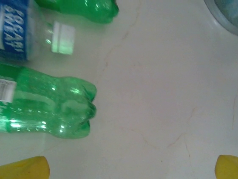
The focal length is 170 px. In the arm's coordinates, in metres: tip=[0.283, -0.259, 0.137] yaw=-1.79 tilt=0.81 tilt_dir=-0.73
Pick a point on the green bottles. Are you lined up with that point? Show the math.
Green bottles: at (48, 106)
Where the gripper would land if lowered vertically: (85, 153)
Offset right in the image ≈ -0.045 m
Offset up in the image ≈ 0.042 m
Image right, in the arm's axes = (cos(yaw), sin(yaw)) = (cos(-1.79), sin(-1.79)) = (-0.217, -0.976)
Image up, in the arm's axes = (-sin(yaw), cos(yaw)) = (0.976, -0.217)
Move = offset right × image right + offset up × image up = -0.045 × (-0.217, -0.976) + 0.042 × (0.976, -0.217) = (0.051, 0.035) m
Target = tip + move = (0.283, -0.259) + (0.051, 0.035) = (0.334, -0.224) m
Distance to move = √(0.051² + 0.035²) = 0.062 m
Lined up (within 0.02 m)? 0.062 ≥ 0.02, so no
